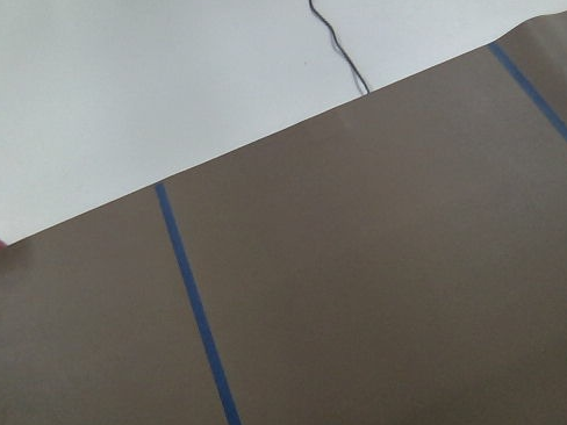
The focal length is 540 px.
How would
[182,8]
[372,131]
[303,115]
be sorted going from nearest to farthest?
[372,131] → [303,115] → [182,8]

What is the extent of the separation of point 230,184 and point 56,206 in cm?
30.2

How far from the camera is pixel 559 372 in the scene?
1.400 feet

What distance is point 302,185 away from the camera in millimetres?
559

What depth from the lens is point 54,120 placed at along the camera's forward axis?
0.82 meters

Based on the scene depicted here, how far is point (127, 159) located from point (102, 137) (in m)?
0.06

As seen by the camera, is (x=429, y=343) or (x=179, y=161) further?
(x=179, y=161)

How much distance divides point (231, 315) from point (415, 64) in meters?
0.46

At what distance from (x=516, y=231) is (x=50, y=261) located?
0.46m

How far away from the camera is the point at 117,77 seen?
2.754 ft

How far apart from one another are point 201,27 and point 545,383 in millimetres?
699

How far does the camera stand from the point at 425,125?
0.57m

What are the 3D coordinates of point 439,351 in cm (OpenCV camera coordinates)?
(13.3, 11.8, 45.2)

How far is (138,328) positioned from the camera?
1.671ft

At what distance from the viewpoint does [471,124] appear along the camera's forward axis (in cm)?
56.2

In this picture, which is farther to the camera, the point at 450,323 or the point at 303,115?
the point at 303,115

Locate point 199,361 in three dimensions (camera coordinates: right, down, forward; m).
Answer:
(-0.075, 0.134, 0.483)

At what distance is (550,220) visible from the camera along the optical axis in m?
0.49

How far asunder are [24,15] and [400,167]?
2.431 feet

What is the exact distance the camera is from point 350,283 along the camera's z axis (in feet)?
1.63

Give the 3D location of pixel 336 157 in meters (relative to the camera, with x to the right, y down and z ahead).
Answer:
(0.056, -0.058, 0.569)

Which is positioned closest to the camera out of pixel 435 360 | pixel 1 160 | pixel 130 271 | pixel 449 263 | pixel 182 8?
pixel 435 360

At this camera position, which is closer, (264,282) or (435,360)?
(435,360)
